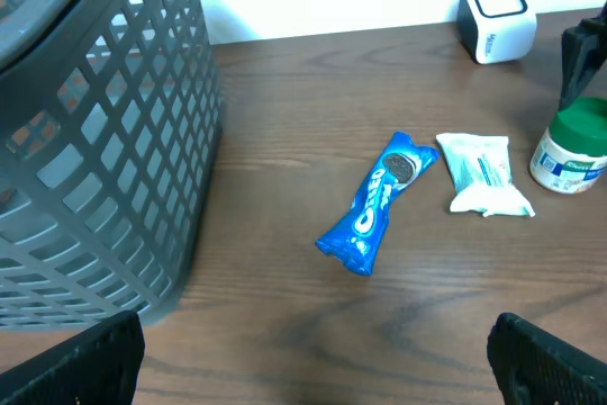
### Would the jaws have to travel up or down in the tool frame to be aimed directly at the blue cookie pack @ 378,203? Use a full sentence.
In the end effector's frame, the vertical direction toward the blue cookie pack @ 378,203 is down.

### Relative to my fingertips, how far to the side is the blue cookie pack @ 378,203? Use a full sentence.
The lateral offset of the blue cookie pack @ 378,203 from the gripper fingertips is 6.8 cm to the right.

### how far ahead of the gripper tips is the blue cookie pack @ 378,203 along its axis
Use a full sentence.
The forward distance from the fingertips along the approach axis to the blue cookie pack @ 378,203 is 27.2 cm.

